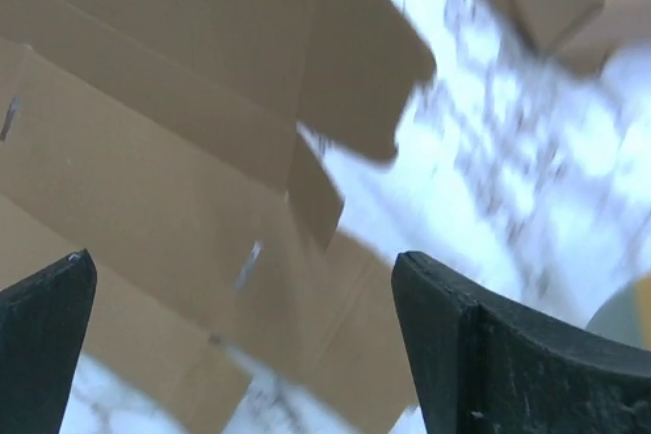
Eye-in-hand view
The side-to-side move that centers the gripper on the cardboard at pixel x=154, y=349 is 5.8 centimeters to the left.
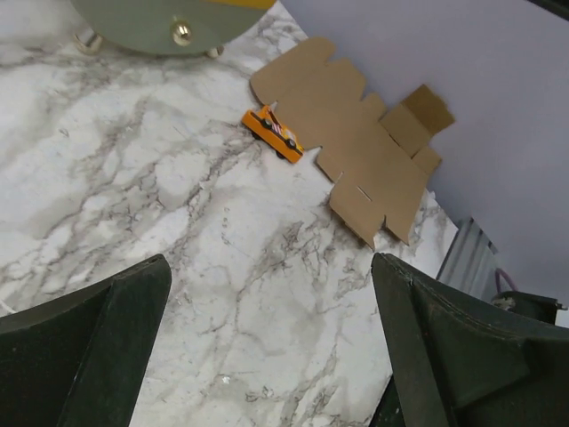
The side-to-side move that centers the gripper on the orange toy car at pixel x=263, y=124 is 2.0 centimeters to the left.
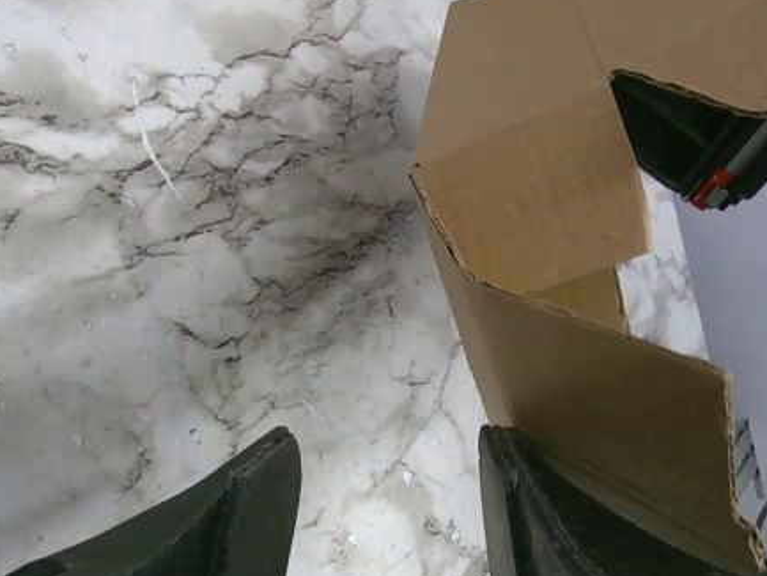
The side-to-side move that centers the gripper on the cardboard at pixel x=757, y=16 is 6.8 centimeters to the right.
